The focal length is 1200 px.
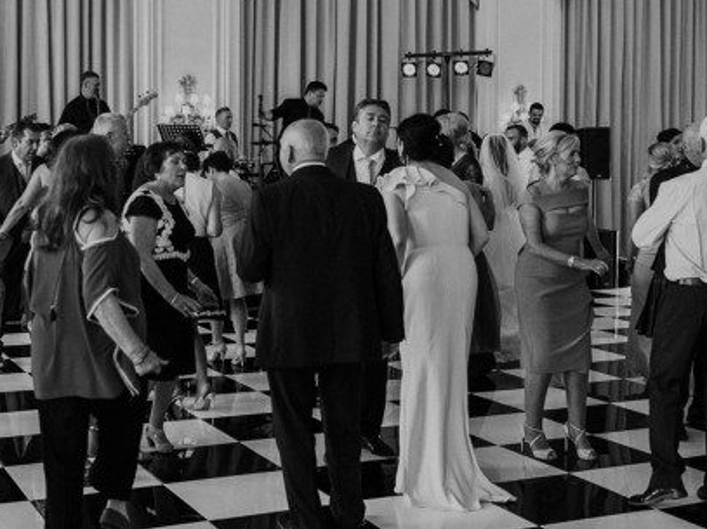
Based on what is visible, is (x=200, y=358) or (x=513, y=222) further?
(x=513, y=222)

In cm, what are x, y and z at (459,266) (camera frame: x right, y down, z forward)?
(40, 1, 454)

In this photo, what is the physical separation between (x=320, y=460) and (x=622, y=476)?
130cm

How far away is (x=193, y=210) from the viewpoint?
22.0 ft

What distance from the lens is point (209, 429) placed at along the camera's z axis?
5.83 m

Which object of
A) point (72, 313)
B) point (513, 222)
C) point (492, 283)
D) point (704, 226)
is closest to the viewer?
point (72, 313)

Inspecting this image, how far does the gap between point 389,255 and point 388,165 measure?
6.63 ft

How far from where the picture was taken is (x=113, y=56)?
458 inches

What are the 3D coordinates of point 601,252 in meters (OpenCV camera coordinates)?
(1.09, -0.06, 5.34)

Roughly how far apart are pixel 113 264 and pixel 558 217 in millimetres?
2134

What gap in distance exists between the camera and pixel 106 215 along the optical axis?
369cm

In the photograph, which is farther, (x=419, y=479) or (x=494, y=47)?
(x=494, y=47)

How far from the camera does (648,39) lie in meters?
14.6

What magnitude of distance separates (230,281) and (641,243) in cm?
337

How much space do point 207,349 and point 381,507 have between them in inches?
145

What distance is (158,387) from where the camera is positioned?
533 centimetres

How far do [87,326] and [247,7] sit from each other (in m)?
9.02

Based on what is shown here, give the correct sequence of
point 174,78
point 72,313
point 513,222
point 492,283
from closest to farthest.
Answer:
point 72,313 → point 492,283 → point 513,222 → point 174,78

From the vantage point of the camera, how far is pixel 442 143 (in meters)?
4.78

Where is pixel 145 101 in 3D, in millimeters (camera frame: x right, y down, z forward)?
(-1853, -1450, 10576)

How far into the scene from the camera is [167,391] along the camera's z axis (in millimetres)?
5374

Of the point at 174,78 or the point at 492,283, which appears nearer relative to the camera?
the point at 492,283

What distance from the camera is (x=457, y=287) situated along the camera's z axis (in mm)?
4534
